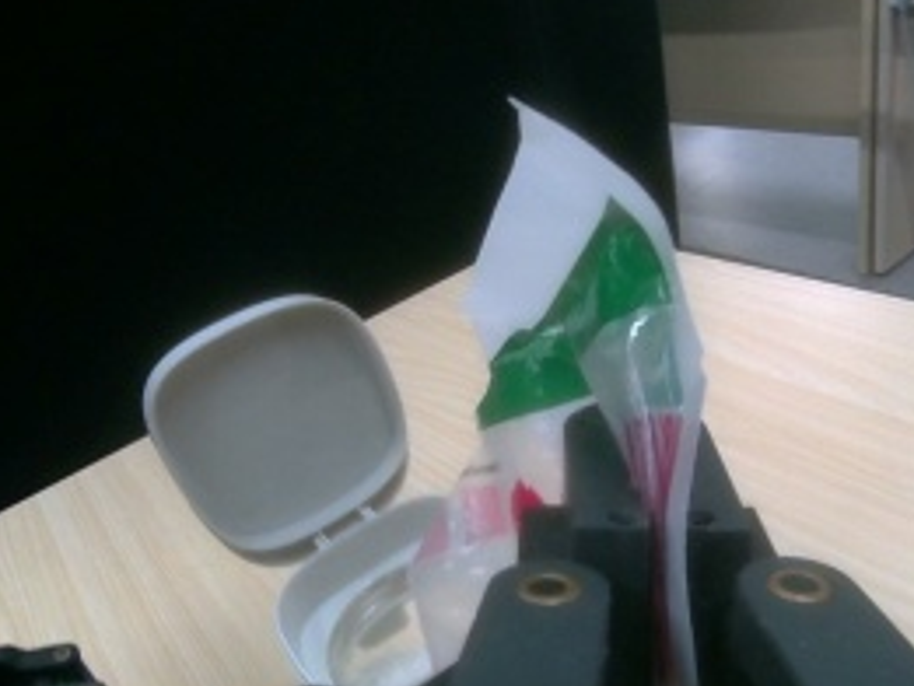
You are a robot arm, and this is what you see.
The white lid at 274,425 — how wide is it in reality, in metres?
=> approx. 0.071 metres
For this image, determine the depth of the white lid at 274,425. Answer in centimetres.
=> approx. 23.8 centimetres
